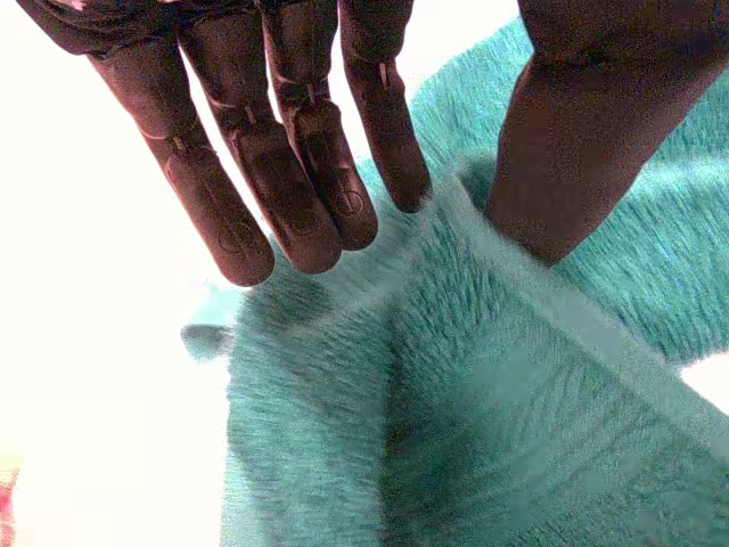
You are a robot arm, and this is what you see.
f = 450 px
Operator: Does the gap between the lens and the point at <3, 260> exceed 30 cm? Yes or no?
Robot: Yes
